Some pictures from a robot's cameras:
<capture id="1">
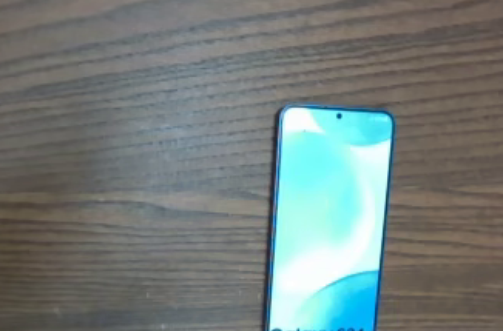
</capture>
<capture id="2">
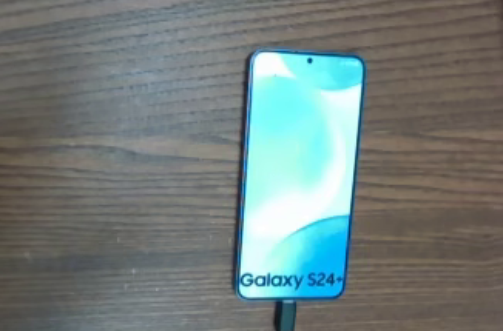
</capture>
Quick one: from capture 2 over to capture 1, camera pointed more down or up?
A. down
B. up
B
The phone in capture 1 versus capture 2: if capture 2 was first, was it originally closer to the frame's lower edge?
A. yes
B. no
B
